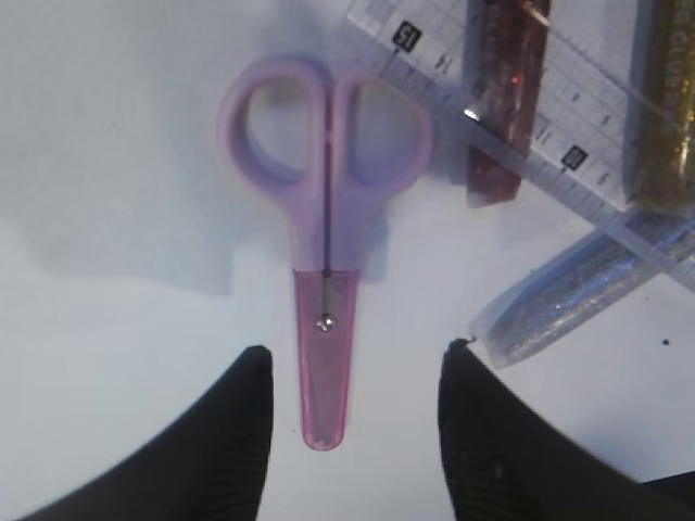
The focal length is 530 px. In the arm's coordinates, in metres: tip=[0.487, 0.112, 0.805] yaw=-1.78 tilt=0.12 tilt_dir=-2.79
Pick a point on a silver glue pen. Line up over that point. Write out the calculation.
Silver glue pen: at (586, 299)
Going straight down, the gripper lands at: (348, 297)
Offset right in the picture ≈ 0.067 m
Offset up in the picture ≈ 0.001 m
Picture right, in the arm's axes = (cos(yaw), sin(yaw)) = (cos(-1.78), sin(-1.78)) = (-0.208, -0.978)
Picture up, in the arm's axes = (-sin(yaw), cos(yaw)) = (0.978, -0.208)
Move = offset right · picture right + offset up · picture up = 0.067 · (-0.208, -0.978) + 0.001 · (0.978, -0.208) = (-0.013, -0.066) m
Goal = tip + move = (0.487, 0.112) + (-0.013, -0.066) = (0.474, 0.046) m
Distance to move = √((-0.013)² + (-0.066)²) = 0.067 m
Lined up already (within 0.02 m)? 0.067 ≥ 0.02, so no
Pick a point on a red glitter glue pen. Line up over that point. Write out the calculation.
Red glitter glue pen: at (505, 98)
Going straight down, the gripper lands at: (348, 297)
Offset right in the picture ≈ 0.035 m
Offset up in the picture ≈ 0.057 m
Picture right, in the arm's axes = (cos(yaw), sin(yaw)) = (cos(-1.78), sin(-1.78)) = (-0.208, -0.978)
Picture up, in the arm's axes = (-sin(yaw), cos(yaw)) = (0.978, -0.208)
Move = offset right · picture right + offset up · picture up = 0.035 · (-0.208, -0.978) + 0.057 · (0.978, -0.208) = (0.048, -0.046) m
Goal = tip + move = (0.487, 0.112) + (0.048, -0.046) = (0.535, 0.066) m
Distance to move = √(0.048² + (-0.046)²) = 0.066 m
Lined up already (within 0.02 m)? 0.066 ≥ 0.02, so no
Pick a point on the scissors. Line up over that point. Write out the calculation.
Scissors: at (326, 239)
Going straight down, the gripper lands at: (348, 297)
Offset right in the picture ≈ -0.006 m
Offset up in the picture ≈ 0.018 m
Picture right, in the arm's axes = (cos(yaw), sin(yaw)) = (cos(-1.78), sin(-1.78)) = (-0.208, -0.978)
Picture up, in the arm's axes = (-sin(yaw), cos(yaw)) = (0.978, -0.208)
Move = offset right · picture right + offset up · picture up = -0.006 · (-0.208, -0.978) + 0.018 · (0.978, -0.208) = (0.019, 0.002) m
Goal = tip + move = (0.487, 0.112) + (0.019, 0.002) = (0.506, 0.114) m
Distance to move = √(0.019² + 0.002²) = 0.019 m
Lined up already (within 0.02 m)? 0.019 < 0.02, so yes
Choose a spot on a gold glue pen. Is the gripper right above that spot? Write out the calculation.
Gold glue pen: at (668, 98)
Going straight down, the gripper lands at: (348, 297)
Offset right in the picture ≈ 0.076 m
Offset up in the picture ≈ 0.056 m
Picture right, in the arm's axes = (cos(yaw), sin(yaw)) = (cos(-1.78), sin(-1.78)) = (-0.208, -0.978)
Picture up, in the arm's axes = (-sin(yaw), cos(yaw)) = (0.978, -0.208)
Move = offset right · picture right + offset up · picture up = 0.076 · (-0.208, -0.978) + 0.056 · (0.978, -0.208) = (0.039, -0.086) m
Goal = tip + move = (0.487, 0.112) + (0.039, -0.086) = (0.526, 0.026) m
Distance to move = √(0.039² + (-0.086)²) = 0.094 m
Lined up (within 0.02 m)? 0.094 ≥ 0.02, so no
